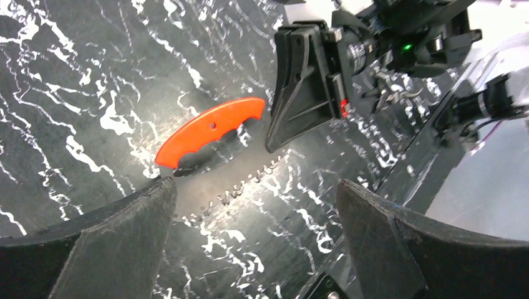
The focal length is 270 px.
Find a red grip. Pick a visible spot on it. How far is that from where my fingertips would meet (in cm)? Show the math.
Where the fingertips would meet: at (255, 184), depth ≈ 14.9 cm
Red grip: at (221, 119), depth ≈ 25.1 cm
Ahead = object depth − fingertip depth = 25.1 − 14.9 = 10.2 cm
Right of the fingertips ≈ -3.3 cm
Down from the fingertips ≈ -4.8 cm
Straight-line distance = √(ahead² + right² + down²) = √(10.2² + (-3.3)² + (-4.8)²) = 11.7 cm
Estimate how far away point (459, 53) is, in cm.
29.7
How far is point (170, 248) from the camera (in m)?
0.342
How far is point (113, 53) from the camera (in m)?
0.347
